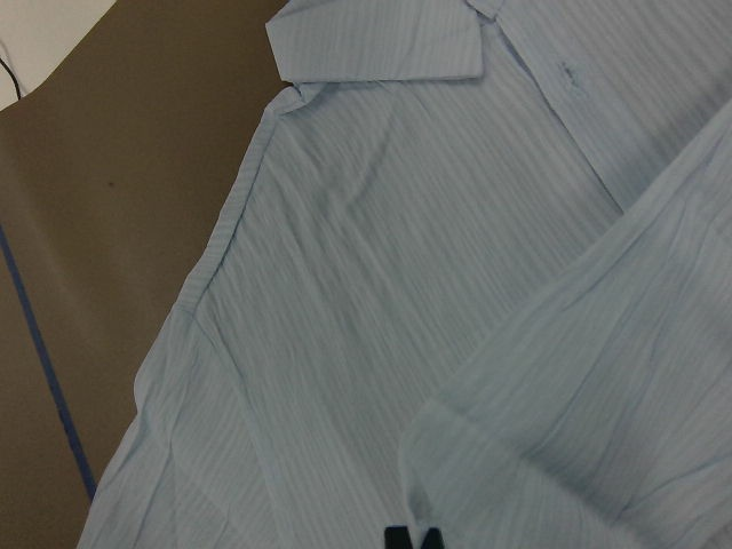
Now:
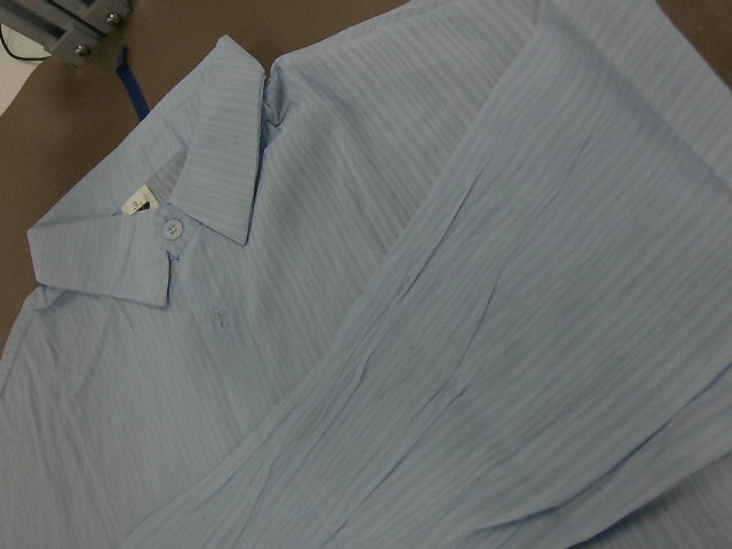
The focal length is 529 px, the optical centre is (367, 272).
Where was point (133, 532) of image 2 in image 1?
[460, 335]
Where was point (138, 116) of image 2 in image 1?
out of view
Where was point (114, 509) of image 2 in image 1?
[427, 315]
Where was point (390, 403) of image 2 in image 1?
out of view
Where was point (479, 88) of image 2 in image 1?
out of view
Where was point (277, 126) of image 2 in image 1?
out of view
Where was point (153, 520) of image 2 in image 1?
[490, 318]
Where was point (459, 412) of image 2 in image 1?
out of view
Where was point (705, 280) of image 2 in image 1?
out of view
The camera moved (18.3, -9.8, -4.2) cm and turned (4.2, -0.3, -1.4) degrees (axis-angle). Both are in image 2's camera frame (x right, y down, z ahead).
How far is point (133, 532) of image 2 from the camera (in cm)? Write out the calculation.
In image 1: (460, 335)
Lens distortion: small
With the camera's turn undone = (460, 335) rotated by (-4.2, 0.3, 1.4) degrees = (462, 377)
Shift in x = 462 - 133 = 329 px
Pixels from centre = 462 - 367 = 95 px
Depth = (focal length * move right - pixels from centre * move ahead) / shift = (529 * 18.3 - 95 * (-4.2)) / 329 = (9680.7 - (-399)) / 329 = 10079.7 / 329 = 30.6 cm
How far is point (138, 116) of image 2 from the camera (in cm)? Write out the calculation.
In image 1: out of view, so can't triangulate
Depth ~ 35.3 cm
